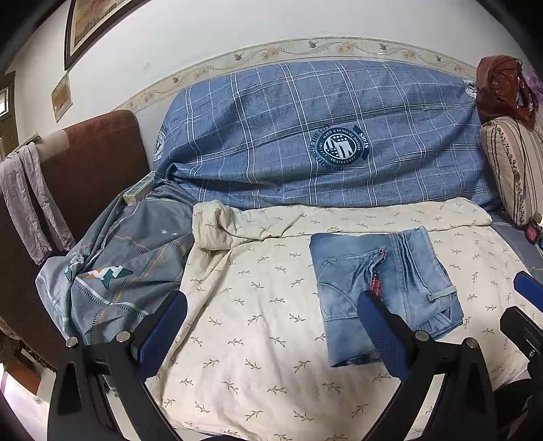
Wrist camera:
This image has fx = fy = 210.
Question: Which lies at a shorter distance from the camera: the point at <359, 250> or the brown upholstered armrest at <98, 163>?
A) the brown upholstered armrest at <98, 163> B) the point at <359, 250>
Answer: B

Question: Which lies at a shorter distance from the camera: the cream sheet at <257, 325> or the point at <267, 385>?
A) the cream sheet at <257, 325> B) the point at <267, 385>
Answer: B

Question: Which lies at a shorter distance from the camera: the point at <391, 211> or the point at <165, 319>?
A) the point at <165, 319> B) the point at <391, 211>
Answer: A

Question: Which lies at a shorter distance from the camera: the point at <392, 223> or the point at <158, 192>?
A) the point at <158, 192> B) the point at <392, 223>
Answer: B

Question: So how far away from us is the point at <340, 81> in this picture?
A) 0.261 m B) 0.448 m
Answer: B

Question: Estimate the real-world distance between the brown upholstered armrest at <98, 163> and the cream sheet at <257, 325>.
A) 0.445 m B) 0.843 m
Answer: B

